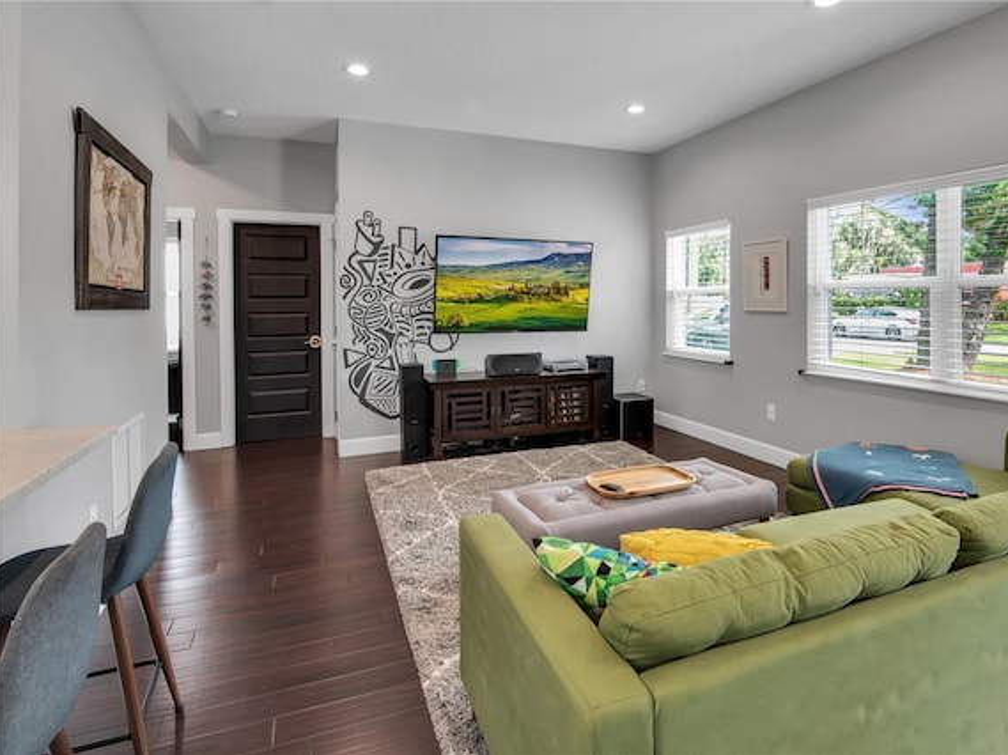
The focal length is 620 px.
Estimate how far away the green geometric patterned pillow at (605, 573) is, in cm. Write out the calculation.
Endpoints: (537, 540), (670, 571)
Real size ≈ 30.0 cm
Apparent size = √((670 − 537)² + (571 − 540)²) = 137 px
Distance from the camera = focal length × real size / apparent size = 620 × 30.0 / 137 = 135.8 cm
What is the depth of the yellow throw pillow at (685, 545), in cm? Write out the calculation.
Endpoints: (618, 547), (771, 547)
Real size ≈ 38.2 cm
Apparent size = 771 − 618 = 153 px
Distance from the camera = focal length × real size / apparent size = 620 × 38.2 / 153 = 154.8 cm
